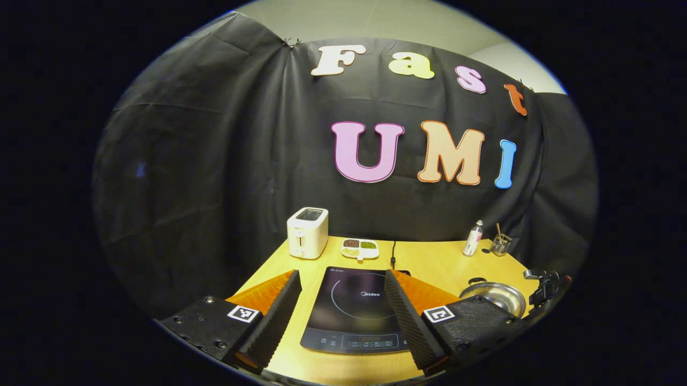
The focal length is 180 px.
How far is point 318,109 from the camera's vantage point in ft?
2.29

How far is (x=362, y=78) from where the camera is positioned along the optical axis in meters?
0.63

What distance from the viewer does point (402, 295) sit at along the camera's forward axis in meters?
0.10

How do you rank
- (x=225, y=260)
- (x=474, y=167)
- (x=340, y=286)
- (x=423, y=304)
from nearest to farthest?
1. (x=423, y=304)
2. (x=340, y=286)
3. (x=225, y=260)
4. (x=474, y=167)

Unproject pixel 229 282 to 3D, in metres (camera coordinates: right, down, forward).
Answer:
(-0.489, 0.419, 0.521)

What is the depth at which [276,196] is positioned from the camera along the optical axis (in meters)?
0.77

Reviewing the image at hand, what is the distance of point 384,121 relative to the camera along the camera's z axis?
65.6 cm

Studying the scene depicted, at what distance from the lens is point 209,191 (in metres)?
0.46

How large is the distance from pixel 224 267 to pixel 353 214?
63.5 centimetres

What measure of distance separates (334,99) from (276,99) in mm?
298

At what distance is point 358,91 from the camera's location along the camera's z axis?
647 millimetres

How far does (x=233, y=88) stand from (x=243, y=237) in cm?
72.8

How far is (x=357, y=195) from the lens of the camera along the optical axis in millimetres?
761

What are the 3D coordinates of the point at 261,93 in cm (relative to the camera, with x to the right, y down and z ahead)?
(-38.9, -55.7, 60.1)

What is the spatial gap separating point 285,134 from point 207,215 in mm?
534

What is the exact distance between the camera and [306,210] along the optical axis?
2.381 feet

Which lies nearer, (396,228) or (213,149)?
(213,149)

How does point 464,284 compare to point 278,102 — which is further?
point 278,102

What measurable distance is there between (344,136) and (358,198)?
315 mm

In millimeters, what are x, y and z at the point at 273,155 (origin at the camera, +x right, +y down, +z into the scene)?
(-334, -222, 751)

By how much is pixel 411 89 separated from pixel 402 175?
472 millimetres

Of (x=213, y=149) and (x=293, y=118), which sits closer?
(x=213, y=149)

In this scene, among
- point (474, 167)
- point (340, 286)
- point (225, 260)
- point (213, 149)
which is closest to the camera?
point (340, 286)
